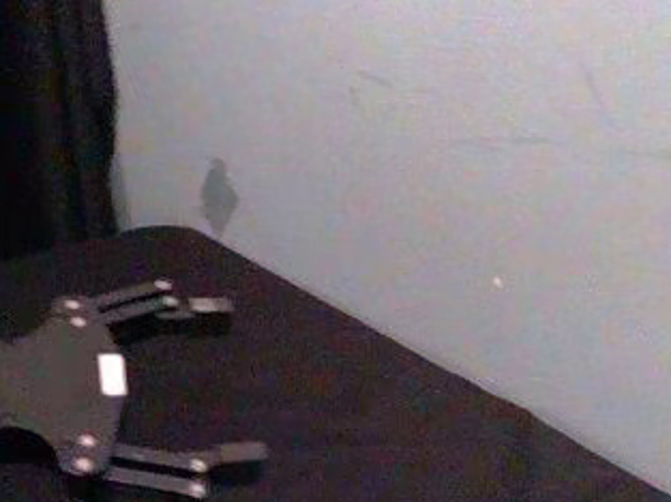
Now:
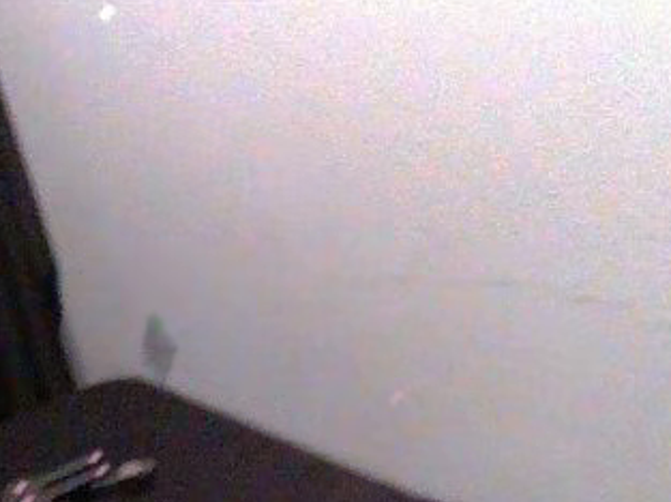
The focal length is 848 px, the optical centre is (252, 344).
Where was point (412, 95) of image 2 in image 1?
out of view
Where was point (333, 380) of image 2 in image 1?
[421, 254]
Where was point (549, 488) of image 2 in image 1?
[668, 406]
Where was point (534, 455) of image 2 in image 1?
[658, 366]
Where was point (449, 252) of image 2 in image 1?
[607, 111]
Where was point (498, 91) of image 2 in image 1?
out of view
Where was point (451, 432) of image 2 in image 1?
[556, 328]
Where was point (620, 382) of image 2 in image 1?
out of view
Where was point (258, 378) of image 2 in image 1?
[330, 243]
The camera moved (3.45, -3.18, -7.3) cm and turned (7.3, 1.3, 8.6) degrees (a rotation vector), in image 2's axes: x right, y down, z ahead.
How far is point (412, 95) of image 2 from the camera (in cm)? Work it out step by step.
In image 1: out of view, so can't triangulate
Estimated depth ≈ 49.4 cm
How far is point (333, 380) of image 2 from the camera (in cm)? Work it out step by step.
In image 1: (421, 254)
Lens distortion: small
With the camera's turn undone = (421, 254) rotated by (-7.3, -1.3, -8.6) degrees = (393, 340)
Shift in x = 393 - 333 = 60 px
Pixels from centre = 393 - 252 = 141 px
Depth = (focal length × move right - pixels from centre × move ahead) / shift = (848 × 3.45 - 141 × (-7.3)) / 60 = (2925.6 - (-1029.3)) / 60 = 3954.9 / 60 = 65.9 cm
